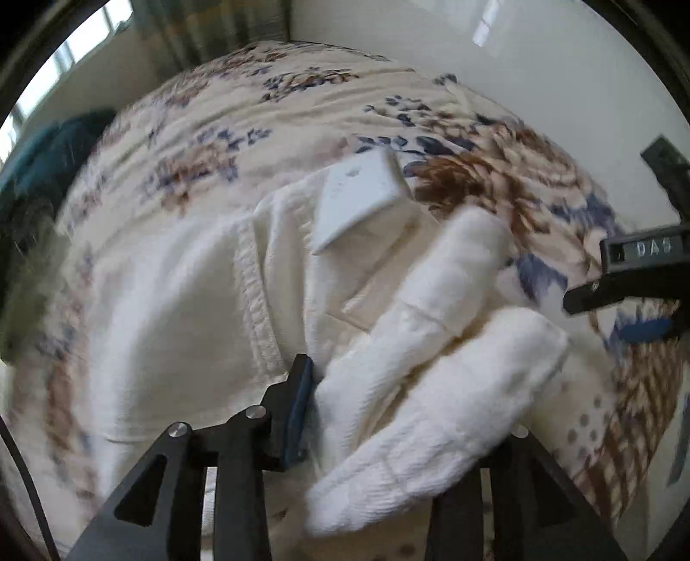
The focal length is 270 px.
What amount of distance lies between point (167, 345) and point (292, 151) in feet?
0.764

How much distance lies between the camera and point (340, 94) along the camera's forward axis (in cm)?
32.2

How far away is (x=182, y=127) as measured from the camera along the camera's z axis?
36.7cm

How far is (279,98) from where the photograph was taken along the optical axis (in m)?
0.347

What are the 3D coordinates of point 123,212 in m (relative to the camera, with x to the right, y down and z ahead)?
(-0.321, -0.120, 0.278)

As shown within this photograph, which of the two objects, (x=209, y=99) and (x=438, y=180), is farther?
(x=209, y=99)

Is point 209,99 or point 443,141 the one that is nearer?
point 443,141

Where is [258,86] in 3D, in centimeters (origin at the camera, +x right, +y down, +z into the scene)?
(-17.2, -42.5, 40.2)

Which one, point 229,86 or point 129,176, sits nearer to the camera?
point 129,176

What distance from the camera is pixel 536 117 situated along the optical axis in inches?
10.74

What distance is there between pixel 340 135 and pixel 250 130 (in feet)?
0.459

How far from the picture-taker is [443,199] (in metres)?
0.207

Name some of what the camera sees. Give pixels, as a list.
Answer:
- white tag (362, 199)
- pants (181, 294)

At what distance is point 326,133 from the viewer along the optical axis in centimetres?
26.3

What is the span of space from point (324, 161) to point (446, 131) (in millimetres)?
152

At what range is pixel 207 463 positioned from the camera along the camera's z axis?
0.061m

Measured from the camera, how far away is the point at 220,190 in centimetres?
25.6

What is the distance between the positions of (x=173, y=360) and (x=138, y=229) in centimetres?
25.8
